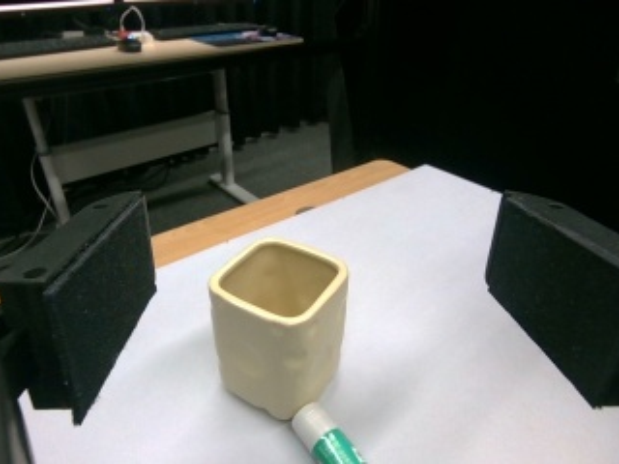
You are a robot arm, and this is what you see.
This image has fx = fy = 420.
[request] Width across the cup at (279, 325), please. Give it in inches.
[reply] It measures about 3.7 in.
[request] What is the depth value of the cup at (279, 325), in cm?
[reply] I'd estimate 26.1 cm.
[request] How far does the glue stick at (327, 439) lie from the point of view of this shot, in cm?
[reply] It's 28.0 cm away.
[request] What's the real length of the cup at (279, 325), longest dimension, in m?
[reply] Around 0.134 m long.
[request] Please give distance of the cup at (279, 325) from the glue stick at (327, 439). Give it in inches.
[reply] My estimate is 3.5 in.
